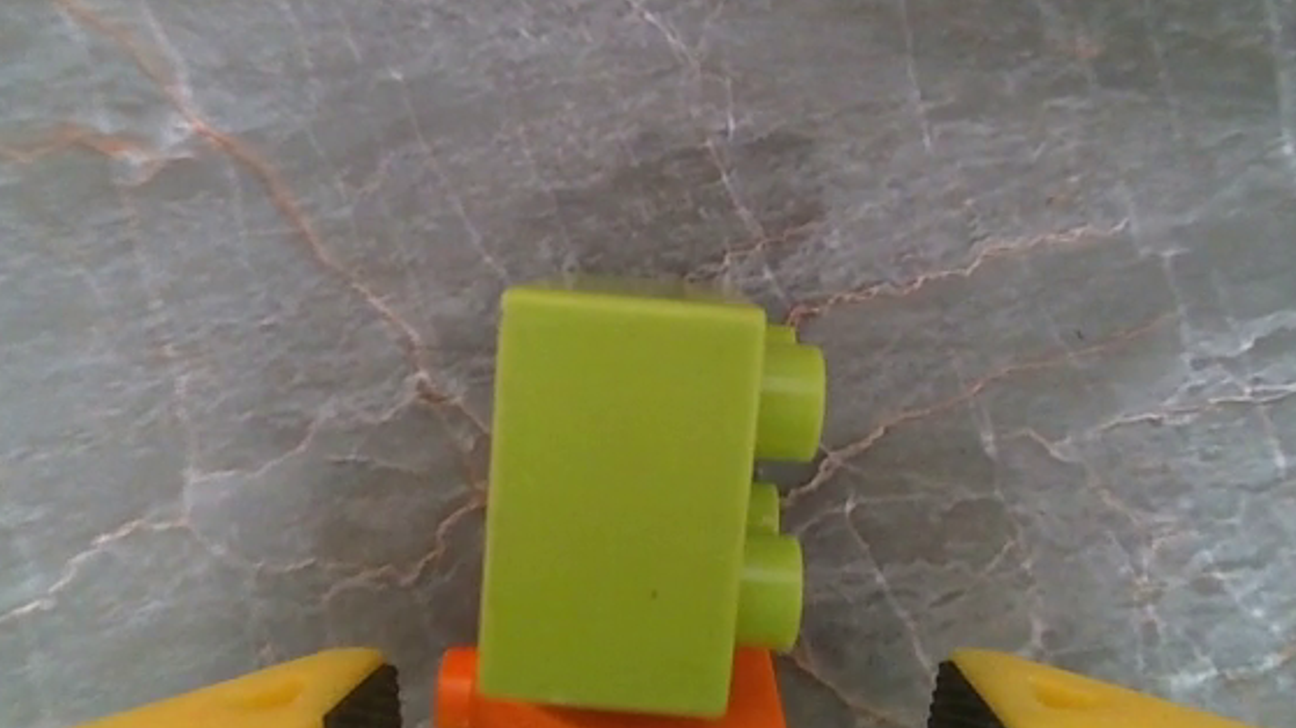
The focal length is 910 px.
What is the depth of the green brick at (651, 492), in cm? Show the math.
True size ≈ 3.2 cm
Endpoints: (634, 711), (667, 291)
Apparent size = √((667 − 634)² + (711 − 291)²) = 421 px
Distance = focal length × true size / apparent size = 910 × 3.2 / 421 = 6.9 cm
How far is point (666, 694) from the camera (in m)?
0.068
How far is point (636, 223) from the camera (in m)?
0.095
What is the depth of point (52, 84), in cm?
9.4
